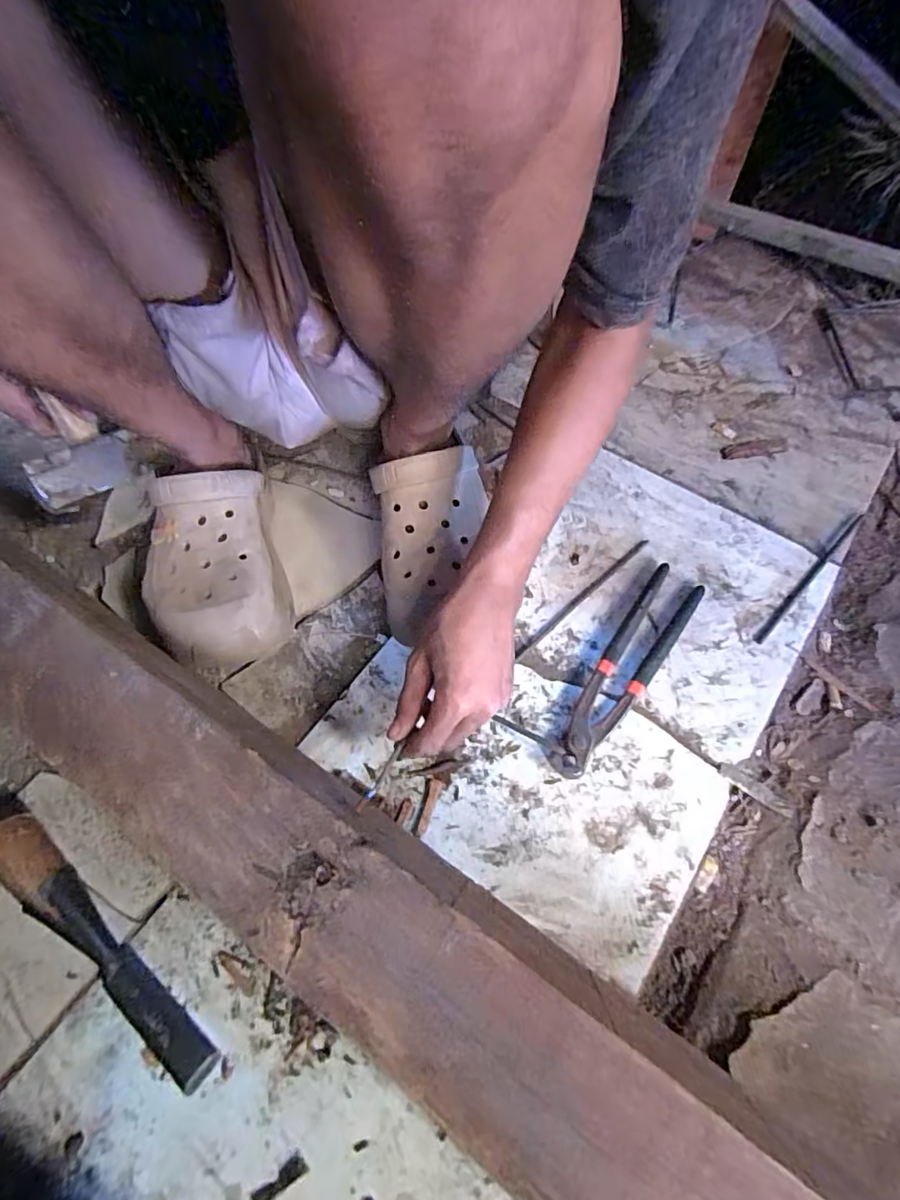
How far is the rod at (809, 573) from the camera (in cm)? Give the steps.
Endpoints: (859, 513), (754, 643)
Real size ≈ 16.2 cm
Apparent size = sqrt((859 - 754)^2 + (643 - 513)^2) = 167 px
Focal length ≈ 520 px
Depth = focal length * real size / apparent size = 520 * 16.2 / 167 = 50.4 cm
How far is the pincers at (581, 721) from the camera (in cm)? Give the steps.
Endpoints: (695, 587), (574, 778)
Real size ≈ 19.8 cm
Apparent size = sqrt((695 - 574)^2 + (778 - 587)^2) = 226 px
Depth = focal length * real size / apparent size = 520 * 19.8 / 226 = 45.6 cm
